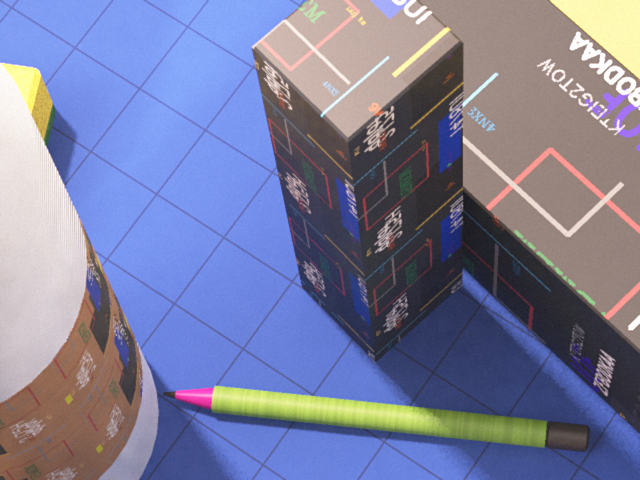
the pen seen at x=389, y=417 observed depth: 74.3 cm
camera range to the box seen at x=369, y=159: 59.3 cm
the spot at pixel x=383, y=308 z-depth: 71.4 cm
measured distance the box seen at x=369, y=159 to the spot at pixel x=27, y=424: 12.8 cm
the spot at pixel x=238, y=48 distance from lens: 80.4 cm
